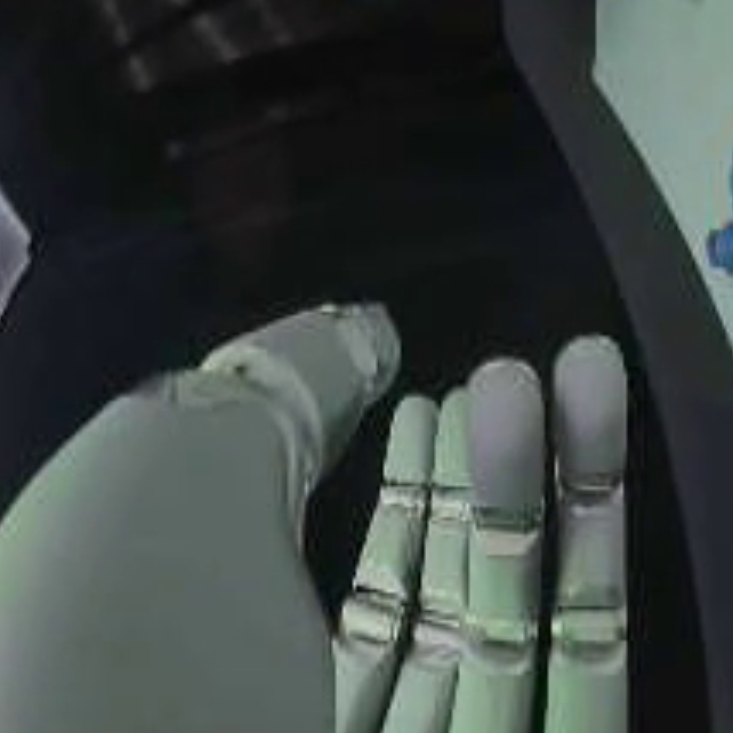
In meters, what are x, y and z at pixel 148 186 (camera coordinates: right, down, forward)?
(-0.699, -0.515, 1.428)

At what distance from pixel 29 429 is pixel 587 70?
1.205 m

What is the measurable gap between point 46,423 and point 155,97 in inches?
36.42

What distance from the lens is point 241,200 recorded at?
1235 mm

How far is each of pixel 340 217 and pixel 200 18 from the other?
0.723 m

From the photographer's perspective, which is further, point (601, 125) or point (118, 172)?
point (118, 172)

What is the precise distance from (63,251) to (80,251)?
112mm

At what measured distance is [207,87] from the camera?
1.355 meters

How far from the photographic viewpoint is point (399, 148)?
1.220 meters

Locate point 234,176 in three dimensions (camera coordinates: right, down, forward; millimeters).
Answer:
(-370, -463, 1319)

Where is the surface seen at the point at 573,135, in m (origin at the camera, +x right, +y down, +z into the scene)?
(0.225, -0.205, 0.473)

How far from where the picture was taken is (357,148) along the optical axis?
49.51 inches

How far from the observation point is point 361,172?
1.190 metres

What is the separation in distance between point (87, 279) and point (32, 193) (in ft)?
1.828

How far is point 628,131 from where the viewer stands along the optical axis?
32.2cm

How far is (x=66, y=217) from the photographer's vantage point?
1501 millimetres

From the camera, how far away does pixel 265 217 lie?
1.166 m

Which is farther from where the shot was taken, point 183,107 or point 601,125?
point 183,107

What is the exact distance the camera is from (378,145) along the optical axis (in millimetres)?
1249

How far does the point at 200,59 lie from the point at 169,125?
205 millimetres
